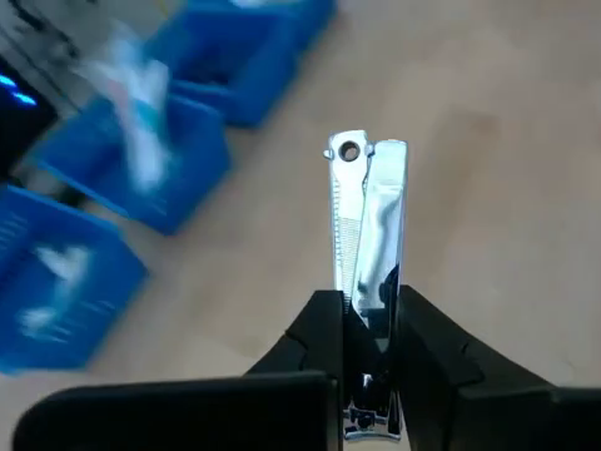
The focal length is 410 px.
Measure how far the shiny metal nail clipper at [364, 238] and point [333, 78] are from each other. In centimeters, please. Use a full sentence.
A straight line from the shiny metal nail clipper at [364, 238] to point [333, 78] would be 34.7 centimeters long.

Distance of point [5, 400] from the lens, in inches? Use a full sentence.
The range from the camera to point [5, 400] is 12.6 inches.

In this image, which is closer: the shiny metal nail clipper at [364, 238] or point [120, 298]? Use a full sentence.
Of the shiny metal nail clipper at [364, 238] and point [120, 298], the shallower in depth is the shiny metal nail clipper at [364, 238].

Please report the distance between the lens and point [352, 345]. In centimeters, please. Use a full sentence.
Point [352, 345] sits 7.1 centimeters from the camera.

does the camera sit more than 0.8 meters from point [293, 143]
No.

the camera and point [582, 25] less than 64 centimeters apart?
Yes.

